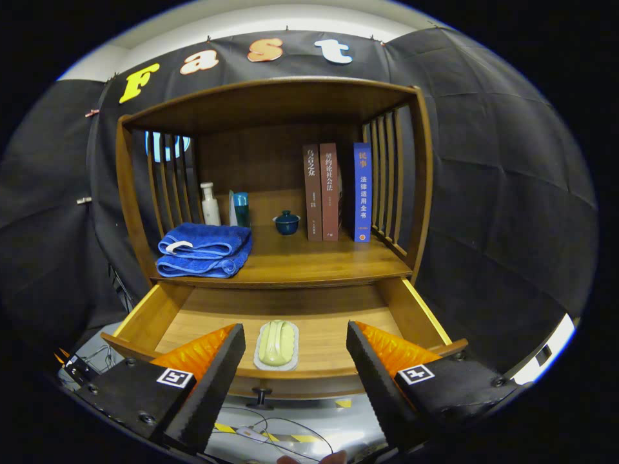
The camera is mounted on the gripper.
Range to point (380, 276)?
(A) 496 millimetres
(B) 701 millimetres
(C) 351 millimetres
C
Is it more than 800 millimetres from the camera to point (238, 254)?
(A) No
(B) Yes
A
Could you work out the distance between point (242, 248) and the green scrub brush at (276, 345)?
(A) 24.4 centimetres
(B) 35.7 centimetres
A
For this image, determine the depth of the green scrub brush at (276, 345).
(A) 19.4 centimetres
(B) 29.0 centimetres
B
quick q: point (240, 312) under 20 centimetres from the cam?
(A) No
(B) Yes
A
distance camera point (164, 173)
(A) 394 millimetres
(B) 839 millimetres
A
